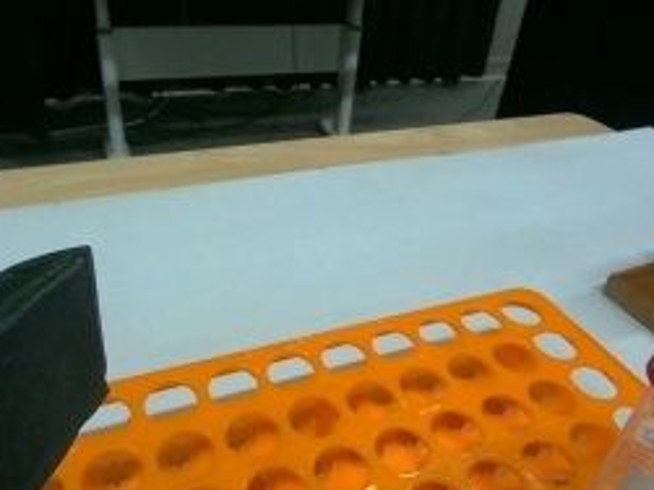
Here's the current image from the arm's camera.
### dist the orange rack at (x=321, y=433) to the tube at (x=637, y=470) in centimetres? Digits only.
9.7

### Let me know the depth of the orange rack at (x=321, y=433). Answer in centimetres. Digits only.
19.8

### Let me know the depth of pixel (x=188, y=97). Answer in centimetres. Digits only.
221.3

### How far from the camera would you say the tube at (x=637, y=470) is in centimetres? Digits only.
15.2

